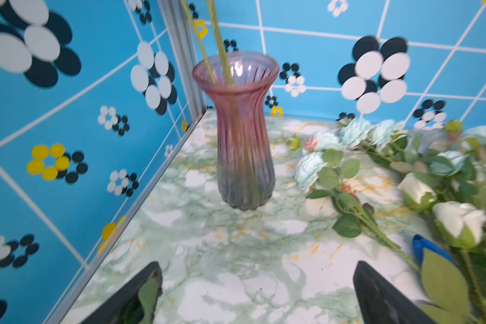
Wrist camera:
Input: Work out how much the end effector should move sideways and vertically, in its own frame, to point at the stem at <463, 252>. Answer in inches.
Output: right: 11.2 inches, down: 5.4 inches
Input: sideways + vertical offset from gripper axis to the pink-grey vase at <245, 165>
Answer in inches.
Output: left: 0.5 inches, down: 1.9 inches
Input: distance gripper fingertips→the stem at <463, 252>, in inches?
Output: 13.3 inches
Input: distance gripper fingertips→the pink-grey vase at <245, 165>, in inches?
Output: 7.8 inches
